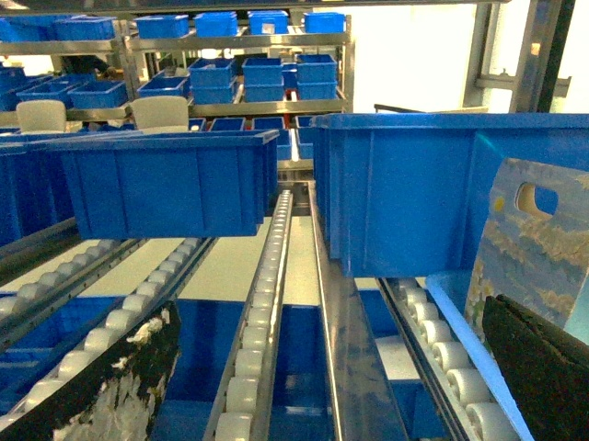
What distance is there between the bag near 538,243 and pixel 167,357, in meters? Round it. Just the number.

0.23

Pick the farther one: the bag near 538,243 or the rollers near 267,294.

rollers

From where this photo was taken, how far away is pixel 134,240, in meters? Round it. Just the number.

0.70

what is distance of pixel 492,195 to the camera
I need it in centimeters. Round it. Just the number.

29

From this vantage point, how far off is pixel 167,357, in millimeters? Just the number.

91

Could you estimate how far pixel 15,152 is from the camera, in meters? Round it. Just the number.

0.57

